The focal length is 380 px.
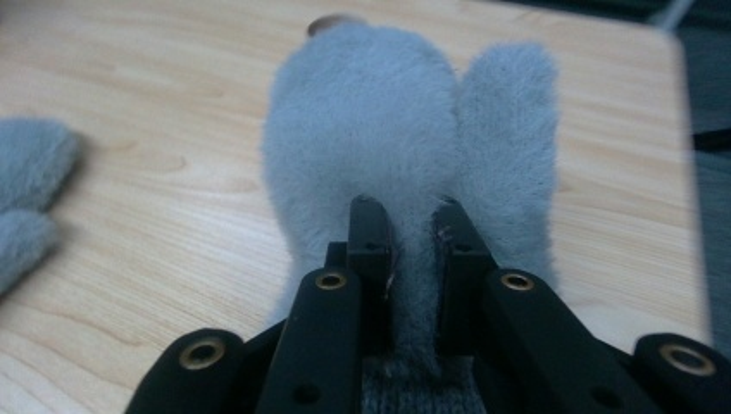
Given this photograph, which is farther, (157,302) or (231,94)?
(231,94)

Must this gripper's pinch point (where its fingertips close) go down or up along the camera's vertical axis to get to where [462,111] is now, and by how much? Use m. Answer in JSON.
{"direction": "up", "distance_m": 0.036}

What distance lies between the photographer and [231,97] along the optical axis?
10.28 inches

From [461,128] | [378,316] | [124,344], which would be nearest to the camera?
[378,316]

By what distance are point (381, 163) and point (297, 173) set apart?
1.13 inches

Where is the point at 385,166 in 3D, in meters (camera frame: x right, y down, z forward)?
(0.006, -0.011, 0.108)

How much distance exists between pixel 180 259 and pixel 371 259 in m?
0.15

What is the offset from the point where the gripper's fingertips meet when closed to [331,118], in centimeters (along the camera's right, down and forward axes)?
(-2.0, -3.6, 1.3)

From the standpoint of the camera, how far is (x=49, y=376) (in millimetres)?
158

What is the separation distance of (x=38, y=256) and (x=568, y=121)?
0.998 ft

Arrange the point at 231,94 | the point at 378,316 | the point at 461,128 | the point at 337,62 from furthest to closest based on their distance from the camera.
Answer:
the point at 231,94 → the point at 337,62 → the point at 461,128 → the point at 378,316

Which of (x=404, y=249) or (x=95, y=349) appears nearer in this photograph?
(x=404, y=249)

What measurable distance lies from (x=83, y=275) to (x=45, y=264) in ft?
0.08

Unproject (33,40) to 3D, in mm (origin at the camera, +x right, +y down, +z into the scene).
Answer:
(-276, -139, 311)

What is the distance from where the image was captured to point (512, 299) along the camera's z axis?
0.212 feet

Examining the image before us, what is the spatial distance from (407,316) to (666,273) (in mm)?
160

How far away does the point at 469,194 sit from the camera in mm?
106

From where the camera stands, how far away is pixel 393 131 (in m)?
0.11

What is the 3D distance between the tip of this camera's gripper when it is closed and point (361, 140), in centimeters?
2.9

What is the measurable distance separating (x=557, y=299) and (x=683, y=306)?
153 mm

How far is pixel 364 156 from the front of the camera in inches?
4.42

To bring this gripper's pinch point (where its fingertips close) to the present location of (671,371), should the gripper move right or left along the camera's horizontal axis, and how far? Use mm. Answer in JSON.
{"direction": "right", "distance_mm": 32}

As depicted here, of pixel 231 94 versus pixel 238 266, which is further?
pixel 231 94

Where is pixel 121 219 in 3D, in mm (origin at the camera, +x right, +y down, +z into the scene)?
(-133, 7, 203)

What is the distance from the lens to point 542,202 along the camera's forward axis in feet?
0.36

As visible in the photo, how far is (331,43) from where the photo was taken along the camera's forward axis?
0.15m

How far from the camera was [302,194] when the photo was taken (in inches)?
4.63
